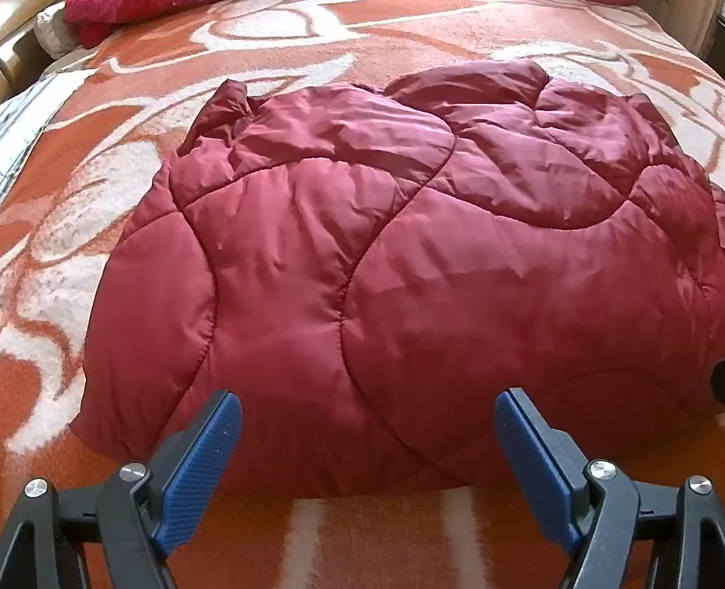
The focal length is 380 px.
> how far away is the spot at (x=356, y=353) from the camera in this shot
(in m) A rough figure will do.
The camera is 0.15 meters from the spot at (x=356, y=353).
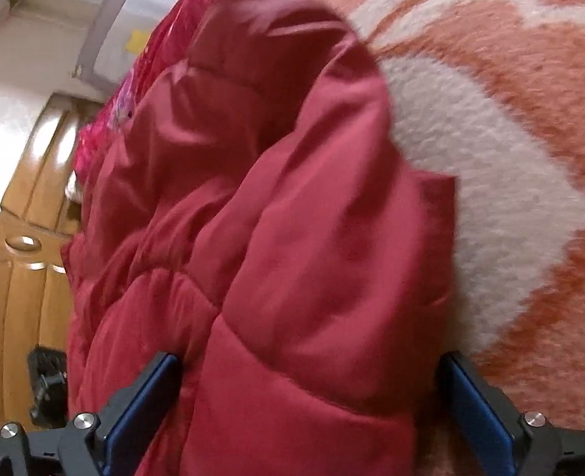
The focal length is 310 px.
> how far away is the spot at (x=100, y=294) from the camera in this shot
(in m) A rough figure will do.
The camera is 0.14 meters from the spot at (x=100, y=294).
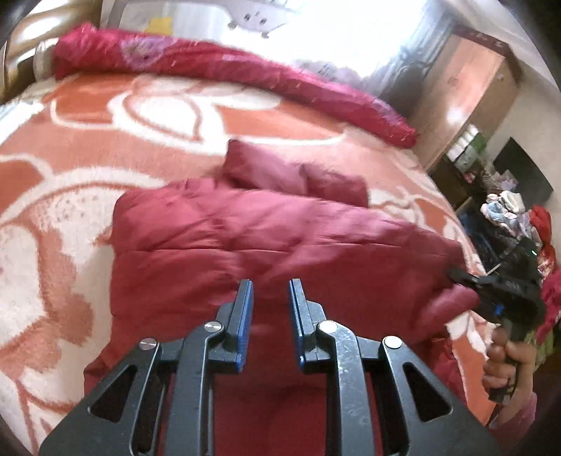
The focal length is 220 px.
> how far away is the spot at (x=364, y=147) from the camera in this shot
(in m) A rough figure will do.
The camera is 0.66 meters from the spot at (x=364, y=147).
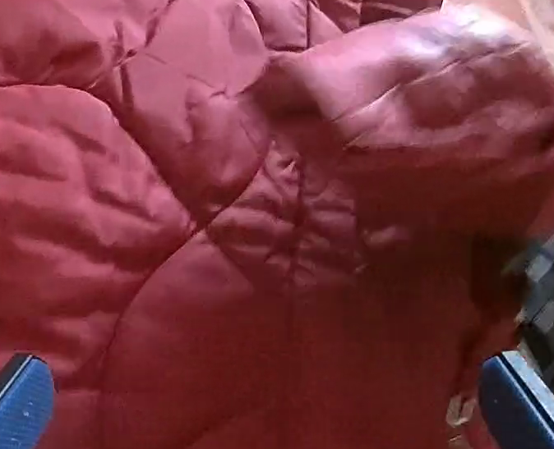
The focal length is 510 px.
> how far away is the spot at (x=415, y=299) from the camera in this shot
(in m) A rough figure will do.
The camera is 0.27 meters from the spot at (x=415, y=299).
